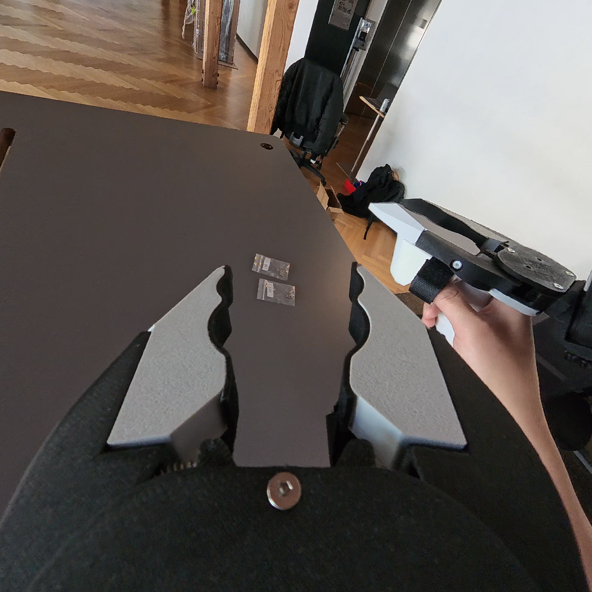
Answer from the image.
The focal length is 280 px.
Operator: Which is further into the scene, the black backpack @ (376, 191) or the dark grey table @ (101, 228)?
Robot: the black backpack
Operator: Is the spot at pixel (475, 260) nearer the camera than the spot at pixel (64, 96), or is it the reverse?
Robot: the spot at pixel (475, 260)
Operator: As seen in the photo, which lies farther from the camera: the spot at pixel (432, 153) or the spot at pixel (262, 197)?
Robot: the spot at pixel (432, 153)
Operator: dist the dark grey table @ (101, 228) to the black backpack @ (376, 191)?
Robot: 299 cm
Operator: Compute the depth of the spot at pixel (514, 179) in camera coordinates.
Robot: 200 cm
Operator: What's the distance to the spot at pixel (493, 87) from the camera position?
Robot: 208 cm
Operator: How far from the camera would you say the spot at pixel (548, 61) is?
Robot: 178 cm
